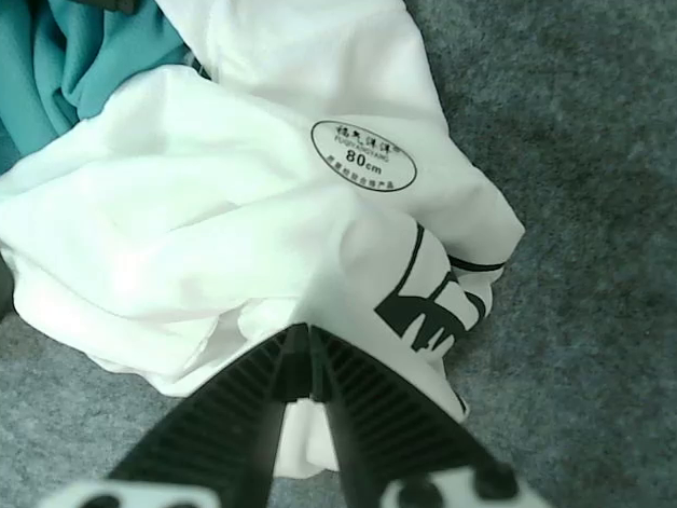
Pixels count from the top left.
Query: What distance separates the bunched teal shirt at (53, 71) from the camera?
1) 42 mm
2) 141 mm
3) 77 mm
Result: 2) 141 mm
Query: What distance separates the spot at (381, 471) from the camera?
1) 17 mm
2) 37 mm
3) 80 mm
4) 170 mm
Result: 3) 80 mm
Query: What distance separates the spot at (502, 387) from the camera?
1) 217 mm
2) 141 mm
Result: 1) 217 mm
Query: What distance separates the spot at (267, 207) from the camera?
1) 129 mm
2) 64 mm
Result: 1) 129 mm
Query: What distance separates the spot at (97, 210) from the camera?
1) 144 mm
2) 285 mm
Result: 1) 144 mm
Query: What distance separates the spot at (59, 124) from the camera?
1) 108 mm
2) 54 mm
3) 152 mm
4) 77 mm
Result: 3) 152 mm
